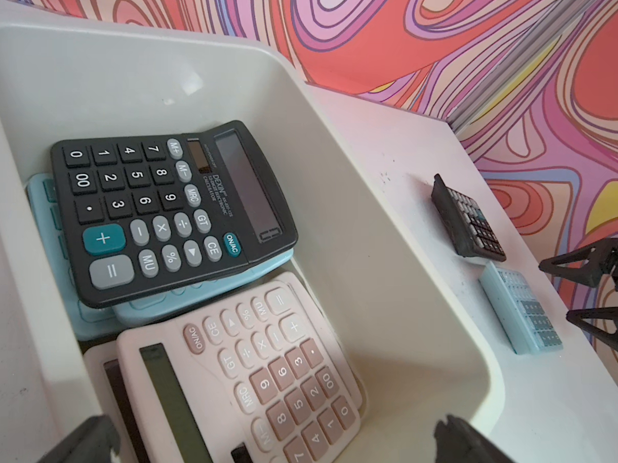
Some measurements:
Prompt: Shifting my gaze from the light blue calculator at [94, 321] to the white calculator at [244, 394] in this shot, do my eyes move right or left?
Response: Right.

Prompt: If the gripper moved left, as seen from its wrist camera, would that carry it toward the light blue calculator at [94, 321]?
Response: Yes.

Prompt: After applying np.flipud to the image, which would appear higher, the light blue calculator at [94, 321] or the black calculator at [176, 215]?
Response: The light blue calculator.

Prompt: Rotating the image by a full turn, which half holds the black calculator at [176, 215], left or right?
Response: Left.

